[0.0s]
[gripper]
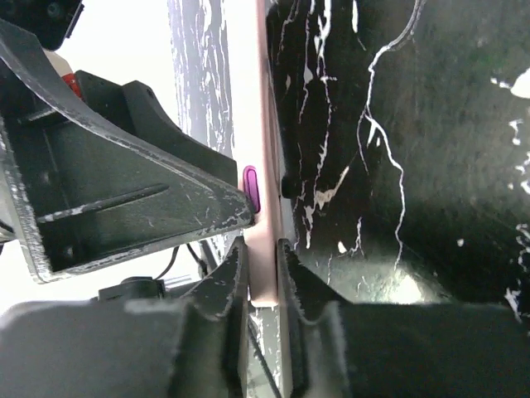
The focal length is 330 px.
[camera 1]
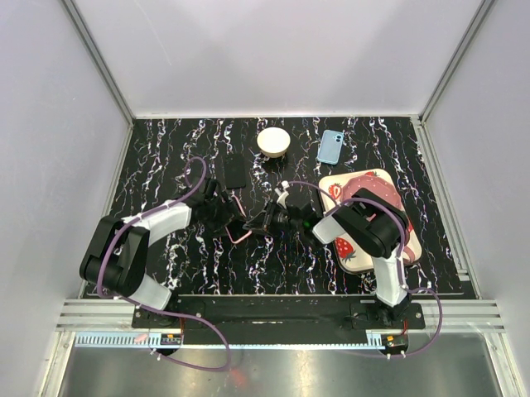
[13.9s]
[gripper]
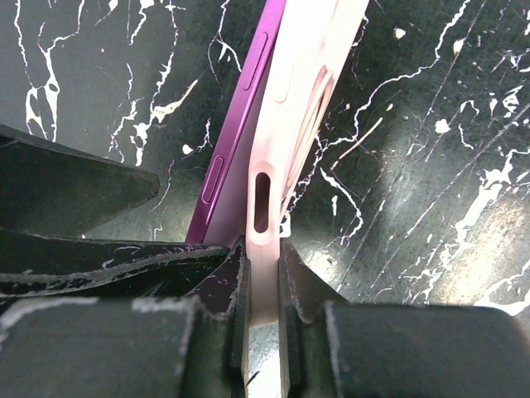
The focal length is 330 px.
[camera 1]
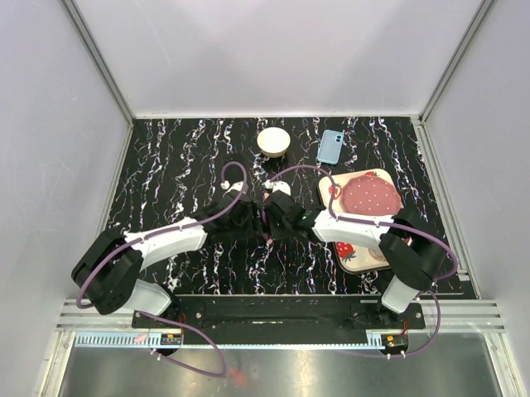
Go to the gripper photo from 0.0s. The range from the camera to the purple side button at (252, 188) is one hundred twenty-eight millimetres.
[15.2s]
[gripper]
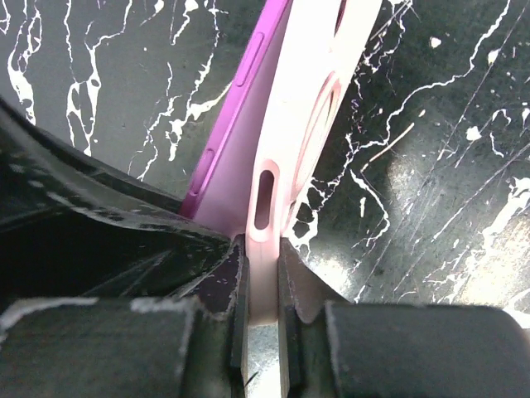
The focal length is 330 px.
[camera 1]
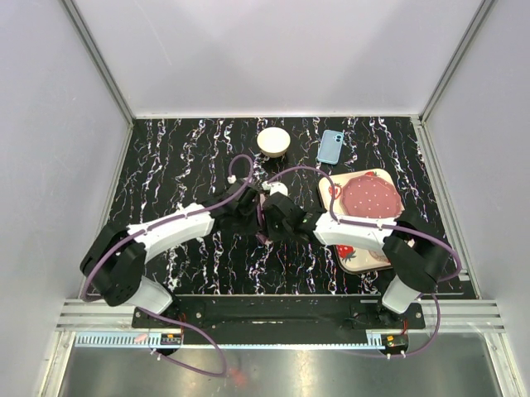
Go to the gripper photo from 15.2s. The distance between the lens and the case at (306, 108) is ninety-nine millimetres.
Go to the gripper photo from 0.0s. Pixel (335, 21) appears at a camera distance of one hundred twenty-six millimetres.
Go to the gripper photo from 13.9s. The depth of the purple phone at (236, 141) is one hundred seven millimetres.
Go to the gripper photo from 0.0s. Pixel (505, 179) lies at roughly seventy-eight millimetres from the camera.
